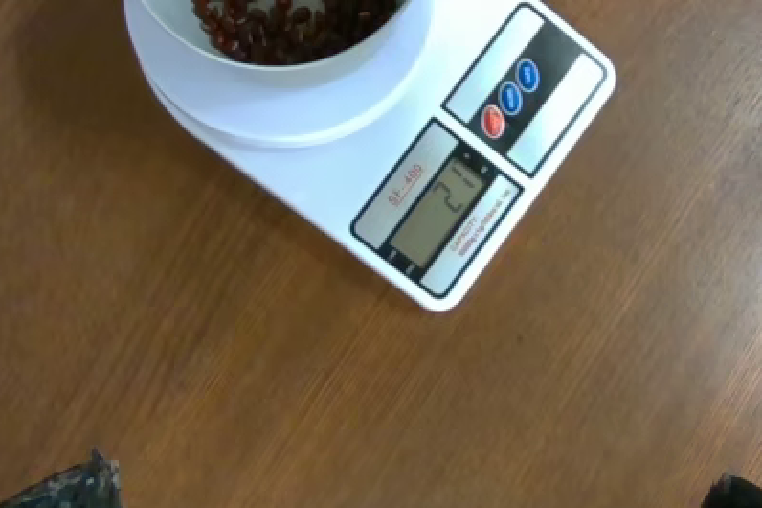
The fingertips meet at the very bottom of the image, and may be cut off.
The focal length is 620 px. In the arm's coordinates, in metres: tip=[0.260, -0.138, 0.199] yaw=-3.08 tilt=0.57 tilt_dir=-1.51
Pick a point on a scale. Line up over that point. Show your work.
Scale: at (412, 150)
Going straight down, the gripper lands at: (416, 403)
Gap right in the picture ≈ -0.004 m
Gap up in the picture ≈ 0.117 m
Picture right, in the arm's axes = (cos(yaw), sin(yaw)) = (cos(-3.08), sin(-3.08)) = (-0.998, -0.062)
Picture up, in the arm's axes = (-sin(yaw), cos(yaw)) = (0.062, -0.998)
Move = gap right × picture right + gap up × picture up = -0.004 × (-0.998, -0.062) + 0.117 × (0.062, -0.998) = (0.011, -0.117) m
Goal = tip + move = (0.260, -0.138) + (0.011, -0.117) = (0.271, -0.255) m
Length of the move = √(0.011² + (-0.117)²) = 0.118 m
Lined up before moving (within 0.02 m)? 0.118 ≥ 0.02, so no
